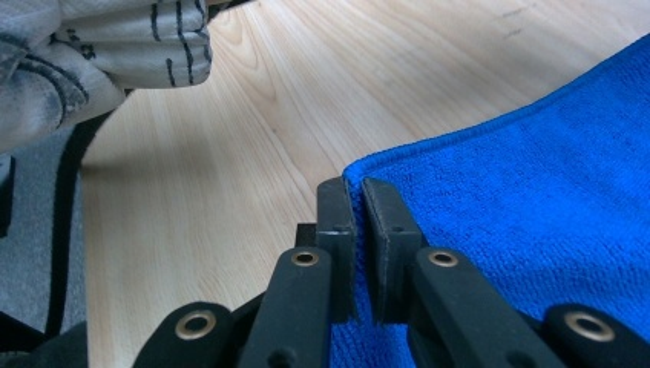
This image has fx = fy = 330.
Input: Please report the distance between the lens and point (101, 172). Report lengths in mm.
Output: Somewhere near 203 mm.
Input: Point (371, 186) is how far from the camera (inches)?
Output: Roughly 4.1 in.
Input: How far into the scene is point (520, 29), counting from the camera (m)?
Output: 0.234 m.
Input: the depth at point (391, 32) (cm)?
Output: Approximately 25.0 cm.
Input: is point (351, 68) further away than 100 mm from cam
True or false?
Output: True
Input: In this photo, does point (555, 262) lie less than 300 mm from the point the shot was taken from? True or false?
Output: True
